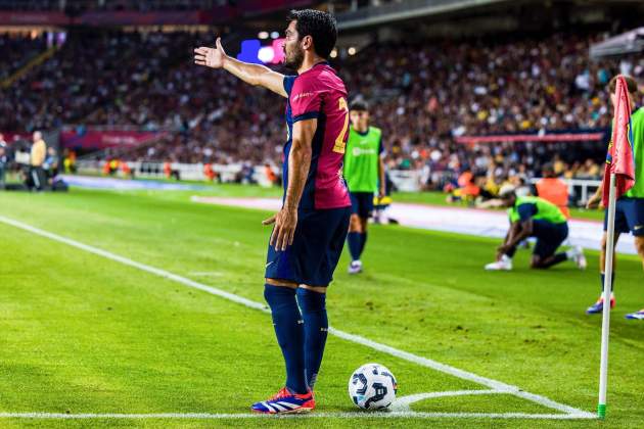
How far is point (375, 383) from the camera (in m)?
12.687
